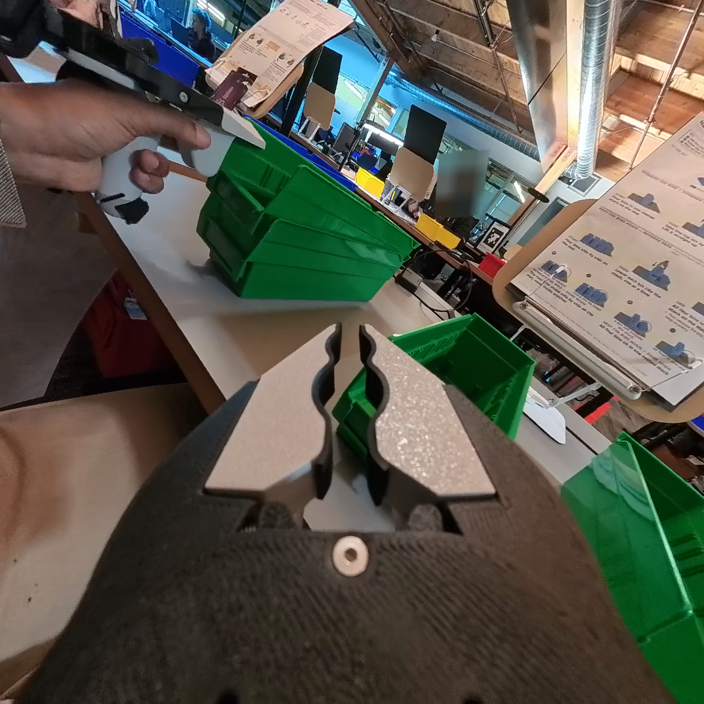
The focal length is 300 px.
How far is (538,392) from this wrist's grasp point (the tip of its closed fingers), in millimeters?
683

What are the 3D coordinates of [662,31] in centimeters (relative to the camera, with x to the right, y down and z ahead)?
(306.8, -316.6, 292.0)

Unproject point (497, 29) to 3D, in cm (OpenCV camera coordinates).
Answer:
(218.6, -485.7, 445.3)

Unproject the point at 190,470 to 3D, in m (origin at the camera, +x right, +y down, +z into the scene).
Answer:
(-0.037, 0.027, 0.068)

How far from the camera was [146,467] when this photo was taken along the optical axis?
26.0 cm

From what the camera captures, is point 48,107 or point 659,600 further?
point 48,107

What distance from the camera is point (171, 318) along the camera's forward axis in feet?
0.846

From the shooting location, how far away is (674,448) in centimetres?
332.3

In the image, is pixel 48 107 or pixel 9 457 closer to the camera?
pixel 48 107

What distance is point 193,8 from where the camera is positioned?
4.043 m

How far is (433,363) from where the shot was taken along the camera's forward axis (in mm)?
437

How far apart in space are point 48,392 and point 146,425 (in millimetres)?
722

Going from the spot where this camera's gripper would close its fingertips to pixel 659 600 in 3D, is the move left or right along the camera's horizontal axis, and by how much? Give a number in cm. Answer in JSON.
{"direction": "right", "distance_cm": 17.3}

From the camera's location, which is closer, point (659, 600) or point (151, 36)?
point (659, 600)

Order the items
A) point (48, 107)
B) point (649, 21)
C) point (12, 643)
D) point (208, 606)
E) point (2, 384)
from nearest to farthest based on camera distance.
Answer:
point (208, 606) → point (12, 643) → point (48, 107) → point (2, 384) → point (649, 21)

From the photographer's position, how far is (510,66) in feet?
16.401

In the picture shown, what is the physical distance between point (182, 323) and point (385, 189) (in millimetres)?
2385

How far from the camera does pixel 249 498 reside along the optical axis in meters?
0.063

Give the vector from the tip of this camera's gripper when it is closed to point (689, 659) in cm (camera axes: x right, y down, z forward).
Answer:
(25.2, 24.4, 6.9)

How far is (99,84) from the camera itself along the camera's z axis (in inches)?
8.07

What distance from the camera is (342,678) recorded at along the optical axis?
3.8cm

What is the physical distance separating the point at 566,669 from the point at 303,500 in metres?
0.052

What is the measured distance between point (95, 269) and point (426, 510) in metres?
0.819

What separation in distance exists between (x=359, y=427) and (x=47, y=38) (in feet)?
1.043

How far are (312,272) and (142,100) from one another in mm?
201

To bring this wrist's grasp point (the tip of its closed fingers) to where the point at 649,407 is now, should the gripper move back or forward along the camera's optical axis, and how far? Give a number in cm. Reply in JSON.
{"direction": "forward", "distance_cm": 27.8}

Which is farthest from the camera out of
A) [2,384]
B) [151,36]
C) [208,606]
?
[151,36]
